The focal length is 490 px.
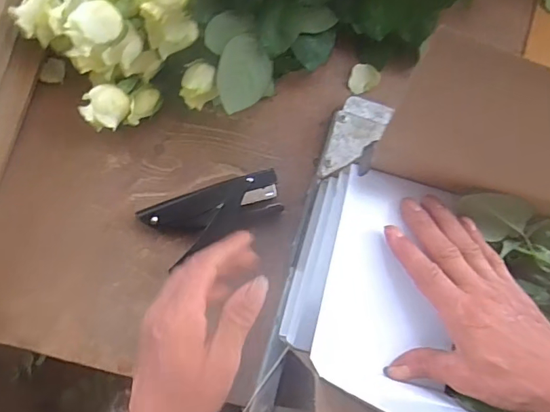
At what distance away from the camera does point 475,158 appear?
0.402 meters

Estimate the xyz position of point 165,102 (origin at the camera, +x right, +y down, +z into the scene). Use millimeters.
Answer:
(-123, -116, 538)

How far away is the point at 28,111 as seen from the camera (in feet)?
1.703

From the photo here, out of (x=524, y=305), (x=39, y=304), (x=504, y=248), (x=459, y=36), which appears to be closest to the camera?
(x=459, y=36)

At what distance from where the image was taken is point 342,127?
1.782ft

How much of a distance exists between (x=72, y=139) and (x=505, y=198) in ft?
1.433

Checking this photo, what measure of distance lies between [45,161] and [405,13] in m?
0.415

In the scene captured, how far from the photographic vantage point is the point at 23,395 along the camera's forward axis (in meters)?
1.117

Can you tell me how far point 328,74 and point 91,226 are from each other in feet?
1.059

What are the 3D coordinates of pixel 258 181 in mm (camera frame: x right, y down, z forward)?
(-18, -27, 527)

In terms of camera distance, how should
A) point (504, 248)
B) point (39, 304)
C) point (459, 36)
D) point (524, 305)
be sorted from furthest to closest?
point (39, 304)
point (504, 248)
point (524, 305)
point (459, 36)

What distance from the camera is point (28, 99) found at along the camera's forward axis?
0.507 meters

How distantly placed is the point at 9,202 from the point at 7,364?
31.28 inches

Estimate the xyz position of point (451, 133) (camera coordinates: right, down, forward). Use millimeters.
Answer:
(137, -56, 388)

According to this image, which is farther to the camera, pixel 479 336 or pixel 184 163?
pixel 184 163

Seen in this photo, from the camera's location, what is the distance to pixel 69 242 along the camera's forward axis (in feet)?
1.703

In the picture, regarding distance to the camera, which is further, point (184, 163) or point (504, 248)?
point (184, 163)

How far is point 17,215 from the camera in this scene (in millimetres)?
511

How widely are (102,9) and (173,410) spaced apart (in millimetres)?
329

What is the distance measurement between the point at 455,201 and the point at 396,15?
0.212 m

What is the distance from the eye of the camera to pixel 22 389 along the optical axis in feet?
3.668

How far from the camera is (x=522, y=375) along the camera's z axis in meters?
0.350
